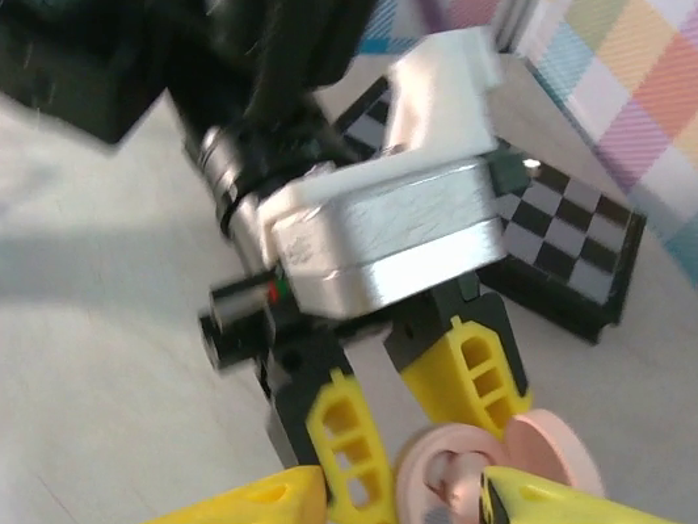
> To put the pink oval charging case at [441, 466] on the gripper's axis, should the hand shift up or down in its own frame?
Down
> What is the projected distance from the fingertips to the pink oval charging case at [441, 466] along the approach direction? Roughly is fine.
About 5 centimeters
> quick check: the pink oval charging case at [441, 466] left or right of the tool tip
Right
